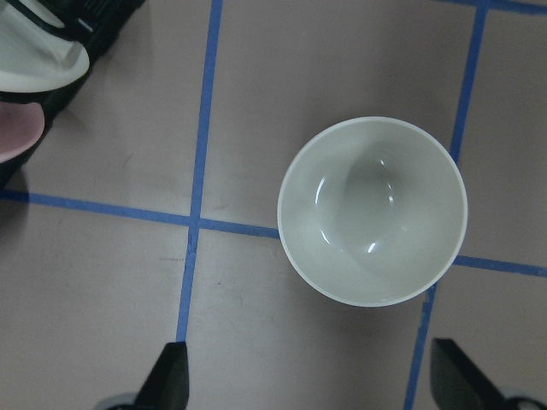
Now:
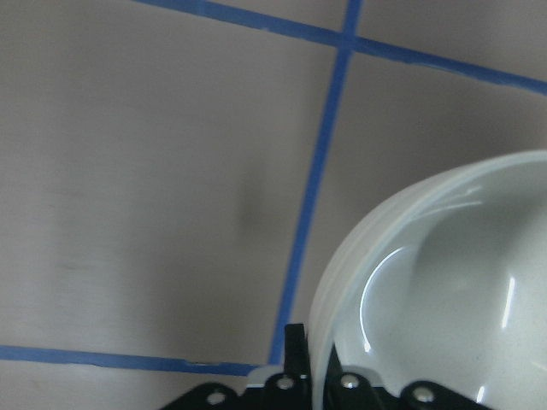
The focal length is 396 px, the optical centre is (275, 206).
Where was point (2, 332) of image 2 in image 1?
[269, 221]
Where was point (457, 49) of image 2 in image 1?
out of view
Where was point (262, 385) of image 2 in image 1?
on the gripper
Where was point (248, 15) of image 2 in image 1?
out of view
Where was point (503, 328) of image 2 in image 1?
out of view
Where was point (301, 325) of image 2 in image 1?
on the gripper
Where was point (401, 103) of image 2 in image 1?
out of view
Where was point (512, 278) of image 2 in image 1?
out of view
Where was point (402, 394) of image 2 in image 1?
on the gripper
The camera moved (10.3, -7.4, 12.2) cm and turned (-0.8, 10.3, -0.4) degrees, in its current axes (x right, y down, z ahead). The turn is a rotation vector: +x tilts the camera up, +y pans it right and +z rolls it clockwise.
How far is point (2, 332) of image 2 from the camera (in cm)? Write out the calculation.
In image 1: (269, 221)
Lens distortion: small
With the camera's turn undone = (269, 221) rotated by (0.8, -10.3, 0.4) degrees = (197, 215)
Disparity in x = 197 - 2 = 195 px
Pixels from centre = 197 - 275 = -78 px
Depth = (focal length · move right - pixels from centre · move ahead) / disparity = (396 · 10.3 - (-78) · 12.2) / 195 = (4078.8 - (-951.6)) / 195 = 5030.4 / 195 = 25.8 cm
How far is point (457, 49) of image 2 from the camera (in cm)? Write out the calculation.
In image 1: out of view, so can't triangulate
Depth ≈ 27.5 cm
